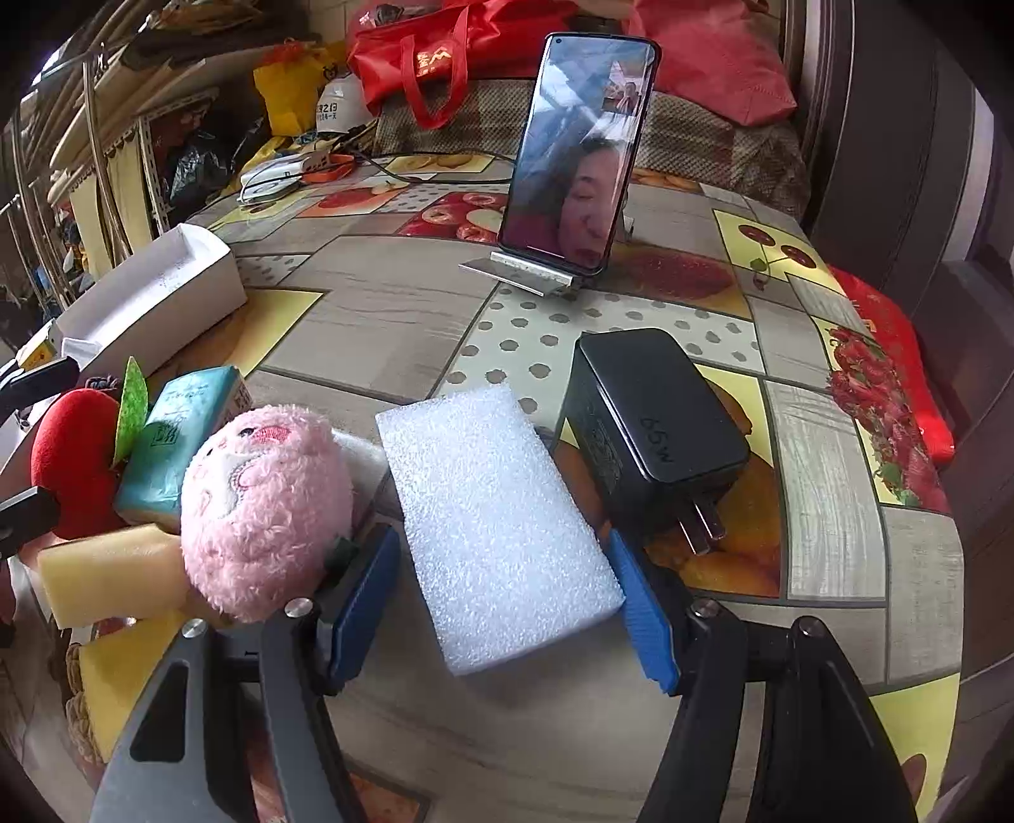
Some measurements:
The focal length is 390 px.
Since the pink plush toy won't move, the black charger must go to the left in the image to meet it.
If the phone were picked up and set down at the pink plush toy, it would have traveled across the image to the left.
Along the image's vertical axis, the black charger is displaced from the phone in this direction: down.
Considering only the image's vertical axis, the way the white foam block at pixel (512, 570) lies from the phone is down.
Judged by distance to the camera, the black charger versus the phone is closer.
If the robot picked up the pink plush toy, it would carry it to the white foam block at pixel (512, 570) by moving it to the right in the frame.
